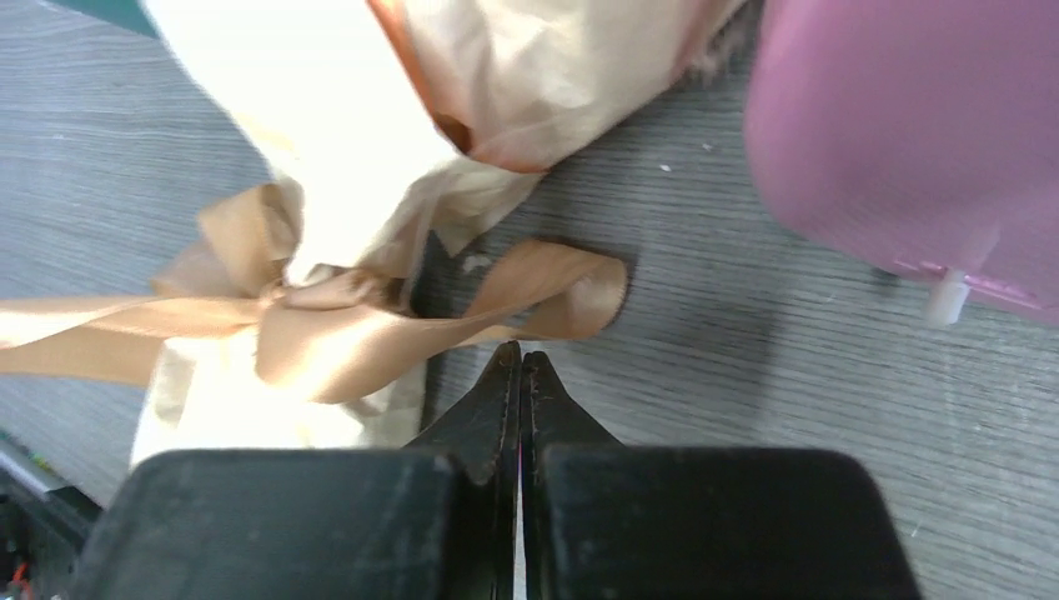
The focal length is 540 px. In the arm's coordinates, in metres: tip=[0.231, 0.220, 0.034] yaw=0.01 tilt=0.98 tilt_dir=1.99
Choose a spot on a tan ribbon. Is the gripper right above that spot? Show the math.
Tan ribbon: pixel (340, 344)
Spot straight below the gripper: (521, 362)
Gap right in the image ≈ -0.005 m
Gap up in the image ≈ 0.009 m
Image right, in the arm's axes = (cos(yaw), sin(yaw)) = (cos(0.01), sin(0.01)) = (1.000, 0.010)
Image up, in the arm's axes = (-sin(yaw), cos(yaw)) = (-0.010, 1.000)
Move = gap right × image right + gap up × image up = -0.005 × (1.000, 0.010) + 0.009 × (-0.010, 1.000) = (-0.005, 0.009) m
Target = tip + move = (0.231, 0.220) + (-0.005, 0.009) = (0.226, 0.229) m
Length of the move = √((-0.005)² + 0.009²) = 0.010 m
Lined up (within 0.02 m)? 0.010 < 0.02, so yes
